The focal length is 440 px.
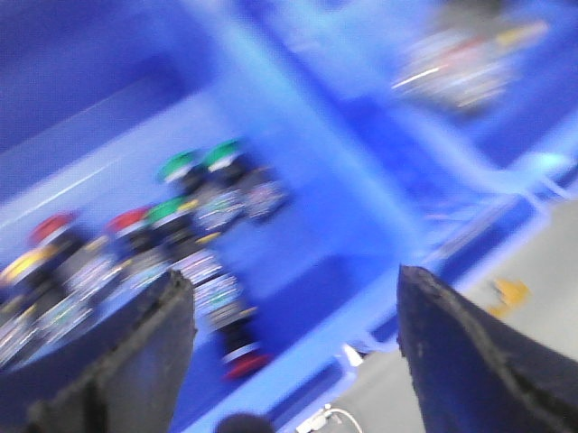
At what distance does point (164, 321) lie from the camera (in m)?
0.092

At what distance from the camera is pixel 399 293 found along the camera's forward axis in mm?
114

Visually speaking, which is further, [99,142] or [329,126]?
[99,142]

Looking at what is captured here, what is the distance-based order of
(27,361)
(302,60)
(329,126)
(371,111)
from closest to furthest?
(329,126), (371,111), (302,60), (27,361)

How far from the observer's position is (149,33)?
1.343 feet

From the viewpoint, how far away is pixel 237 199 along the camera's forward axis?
380 millimetres

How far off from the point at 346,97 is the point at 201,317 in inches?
8.51

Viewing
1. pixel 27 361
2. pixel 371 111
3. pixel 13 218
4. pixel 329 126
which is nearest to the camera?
pixel 329 126

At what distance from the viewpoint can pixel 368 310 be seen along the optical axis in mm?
246

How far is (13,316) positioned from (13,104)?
0.176 meters

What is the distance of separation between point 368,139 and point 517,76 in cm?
25.9

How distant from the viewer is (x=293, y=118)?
0.908ft

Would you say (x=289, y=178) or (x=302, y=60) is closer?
(x=302, y=60)

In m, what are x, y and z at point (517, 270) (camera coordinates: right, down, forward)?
(0.576, 0.187, 1.127)

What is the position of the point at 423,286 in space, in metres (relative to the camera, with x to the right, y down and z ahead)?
(0.030, 0.020, 0.101)

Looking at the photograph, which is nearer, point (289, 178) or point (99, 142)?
point (289, 178)

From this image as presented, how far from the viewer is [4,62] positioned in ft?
1.122

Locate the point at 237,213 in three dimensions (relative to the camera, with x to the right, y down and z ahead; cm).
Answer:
(-4.5, 1.5, 38.2)

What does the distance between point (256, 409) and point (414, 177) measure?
181 mm

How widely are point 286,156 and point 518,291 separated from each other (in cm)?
98.6

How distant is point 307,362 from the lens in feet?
0.761

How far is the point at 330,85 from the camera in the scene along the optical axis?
0.309 m

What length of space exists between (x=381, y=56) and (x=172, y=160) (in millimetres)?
253
